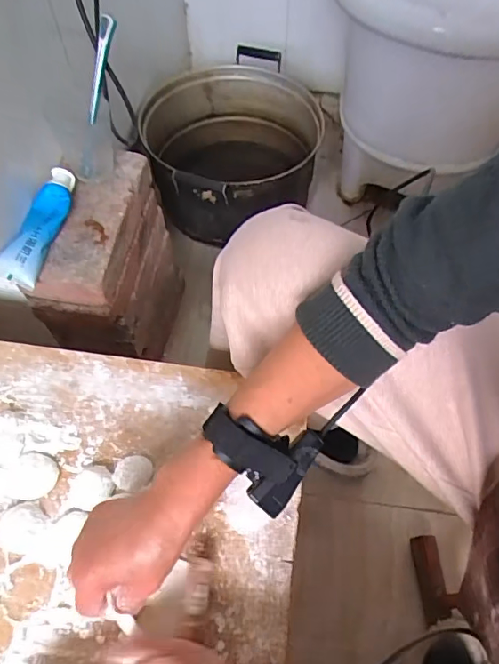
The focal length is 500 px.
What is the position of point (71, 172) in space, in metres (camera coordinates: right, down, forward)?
(-0.231, -0.207, 0.671)

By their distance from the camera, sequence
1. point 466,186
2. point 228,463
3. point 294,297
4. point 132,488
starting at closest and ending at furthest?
point 466,186
point 228,463
point 294,297
point 132,488

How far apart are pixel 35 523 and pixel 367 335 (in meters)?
0.33

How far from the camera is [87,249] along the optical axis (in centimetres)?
63.7

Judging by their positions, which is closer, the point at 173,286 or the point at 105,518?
the point at 105,518

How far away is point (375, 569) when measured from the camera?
2.320ft

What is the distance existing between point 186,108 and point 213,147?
11.0 cm

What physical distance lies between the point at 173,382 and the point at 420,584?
477 millimetres

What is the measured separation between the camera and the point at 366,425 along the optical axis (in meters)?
0.43

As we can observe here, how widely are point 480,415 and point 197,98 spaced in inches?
37.42

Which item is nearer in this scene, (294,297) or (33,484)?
(294,297)

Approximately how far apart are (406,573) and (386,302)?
544 millimetres

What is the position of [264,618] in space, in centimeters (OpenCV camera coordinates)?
(1.3, 24.0, 40.6)

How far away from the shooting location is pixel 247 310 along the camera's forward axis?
42.0cm

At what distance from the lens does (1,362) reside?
531 mm

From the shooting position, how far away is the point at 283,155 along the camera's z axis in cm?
118.9

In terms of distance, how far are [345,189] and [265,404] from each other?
2.940 ft

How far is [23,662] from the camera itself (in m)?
0.39

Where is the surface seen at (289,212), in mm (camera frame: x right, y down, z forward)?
(34, -100, 419)

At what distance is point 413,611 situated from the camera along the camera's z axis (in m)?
0.67

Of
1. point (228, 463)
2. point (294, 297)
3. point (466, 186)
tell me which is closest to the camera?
point (466, 186)

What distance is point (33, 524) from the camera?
43.6 centimetres
